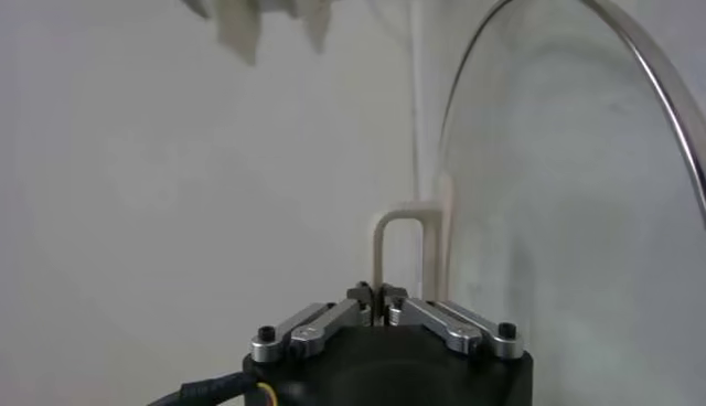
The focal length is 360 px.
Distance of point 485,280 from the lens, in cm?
30.1 cm
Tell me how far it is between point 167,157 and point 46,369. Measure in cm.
45.6 cm
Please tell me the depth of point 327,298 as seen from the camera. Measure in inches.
24.9 in
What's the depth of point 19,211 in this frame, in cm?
61.2 cm
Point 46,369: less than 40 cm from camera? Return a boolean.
False
